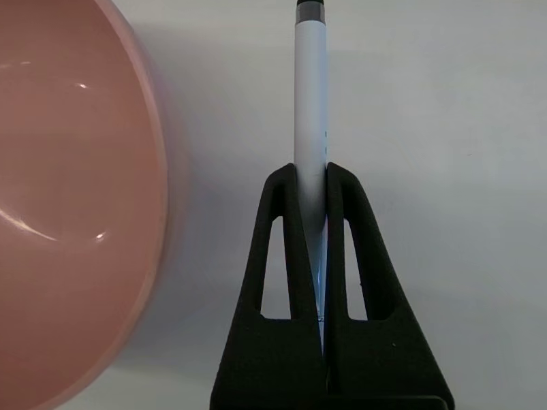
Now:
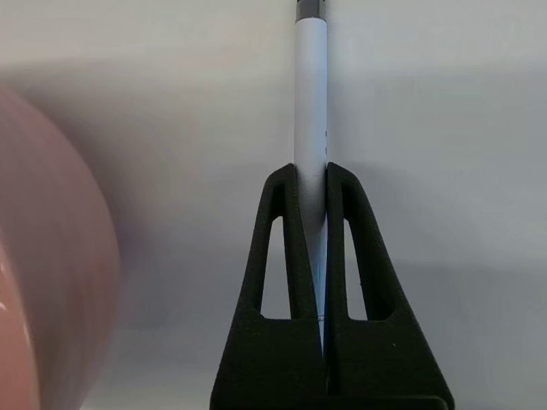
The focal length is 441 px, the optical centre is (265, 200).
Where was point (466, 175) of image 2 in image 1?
[445, 177]
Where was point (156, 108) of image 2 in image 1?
[183, 87]
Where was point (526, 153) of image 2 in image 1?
[492, 164]
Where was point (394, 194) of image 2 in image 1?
[384, 187]
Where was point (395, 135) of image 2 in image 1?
[391, 137]
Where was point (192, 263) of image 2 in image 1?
[194, 233]
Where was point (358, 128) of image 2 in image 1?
[361, 127]
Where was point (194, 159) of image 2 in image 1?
[211, 136]
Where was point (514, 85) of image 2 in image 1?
[487, 109]
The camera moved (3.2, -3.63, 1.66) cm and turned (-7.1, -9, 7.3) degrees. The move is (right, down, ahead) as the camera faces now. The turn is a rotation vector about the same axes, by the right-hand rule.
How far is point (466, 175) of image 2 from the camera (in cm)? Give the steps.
Match in image 1: (445, 177)
Lens distortion: small
Corrected for the turn = (445, 177) rotated by (7.1, 9, -7.3) degrees = (528, 87)
Disparity in y = 87 − 175 = -88 px
Pixels from centre = 87 − 200 = -113 px
Depth = (focal length × move down − pixels from centre × move ahead) ÷ disparity = (441 × (-3.63) − (-113) × 1.66) ÷ (-88) = (-1600.83 − (-187.58)) ÷ (-88) = -1413.25 ÷ (-88) = 16.1 cm
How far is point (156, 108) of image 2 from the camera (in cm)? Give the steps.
Match in image 1: (183, 87)
Lens distortion: small
Corrected for the turn = (183, 87) rotated by (7.1, 9, -7.3) degrees = (234, 37)
Disparity in x = 234 − 156 = 78 px
Pixels from centre = 234 − 265 = -31 px
Depth = (focal length × move right − pixels from centre × move ahead) ÷ disparity = (441 × 3.2 − (-31) × 1.66) ÷ 78 = (1411.2 − (-51.46)) ÷ 78 = 1462.66 ÷ 78 = 18.8 cm
